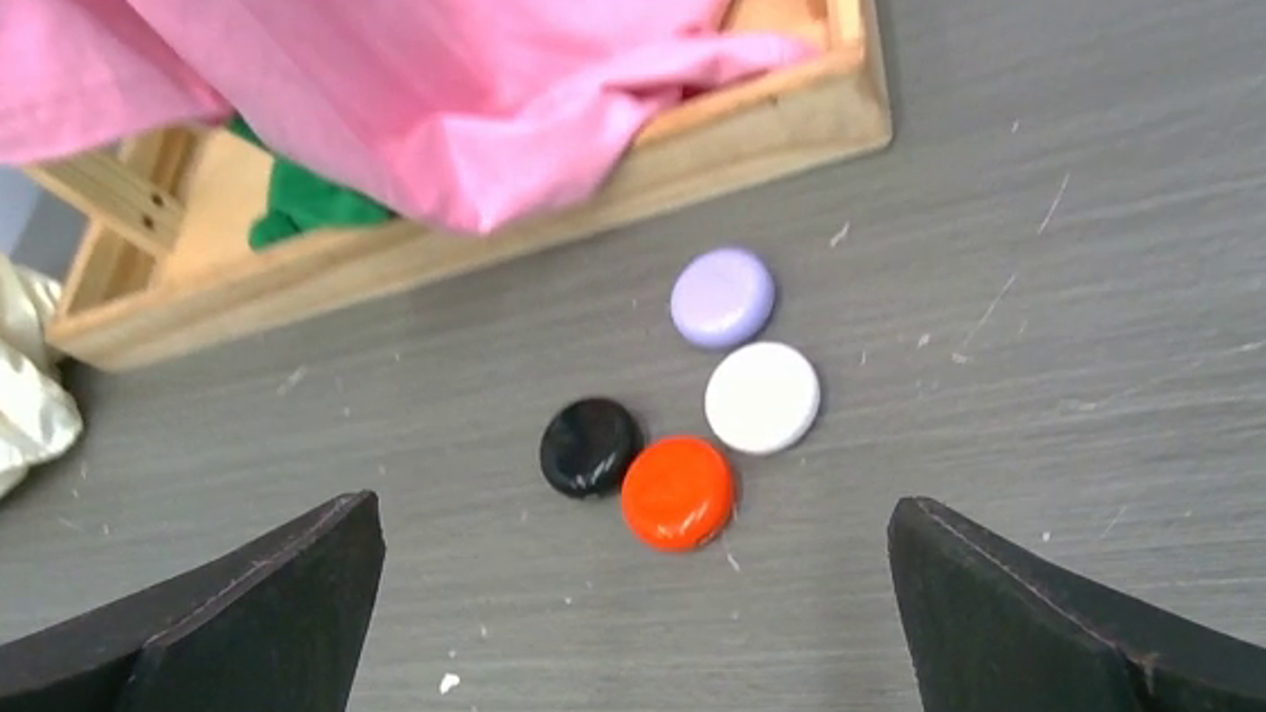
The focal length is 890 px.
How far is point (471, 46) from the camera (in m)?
0.450
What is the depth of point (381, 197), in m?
0.387
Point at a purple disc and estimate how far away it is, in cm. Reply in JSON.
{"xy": [726, 291], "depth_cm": 40.1}
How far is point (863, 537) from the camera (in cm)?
34.5
